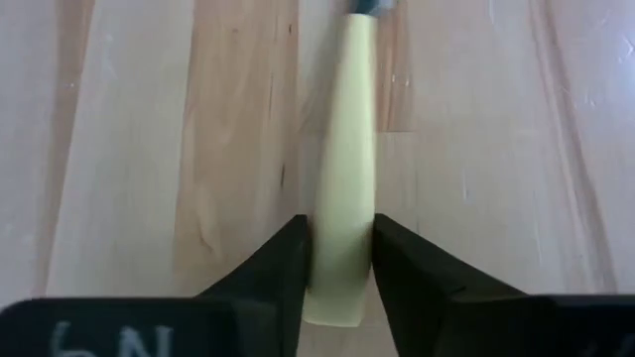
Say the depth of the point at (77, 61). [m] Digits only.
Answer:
0.10
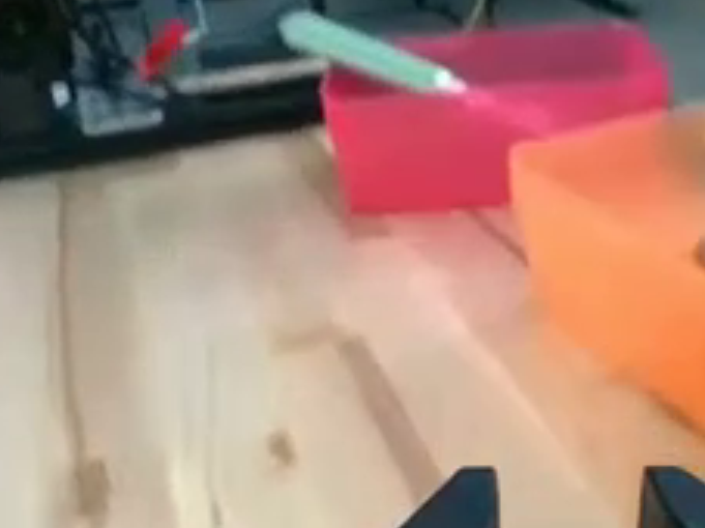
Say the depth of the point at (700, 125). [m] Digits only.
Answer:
0.46
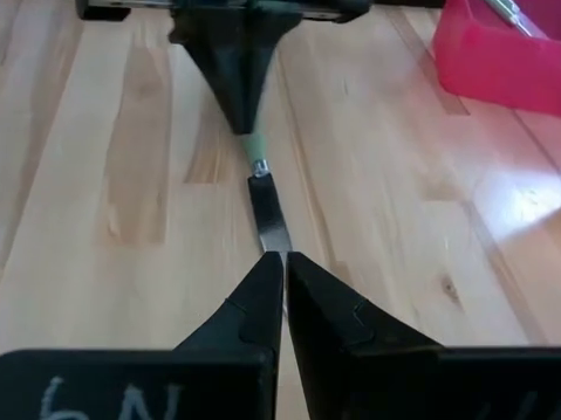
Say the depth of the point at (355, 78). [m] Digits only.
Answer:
0.36
